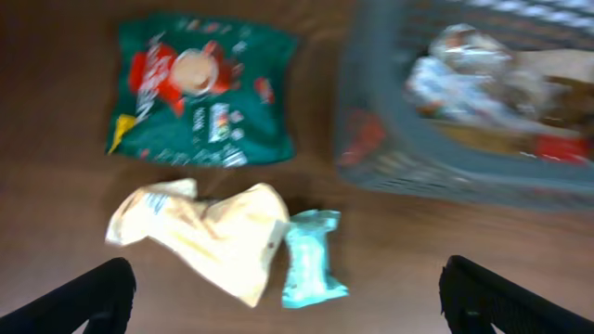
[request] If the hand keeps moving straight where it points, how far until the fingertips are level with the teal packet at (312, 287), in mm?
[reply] 193
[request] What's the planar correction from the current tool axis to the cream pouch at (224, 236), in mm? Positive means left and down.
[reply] [+91, +167]
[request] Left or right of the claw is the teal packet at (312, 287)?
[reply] right
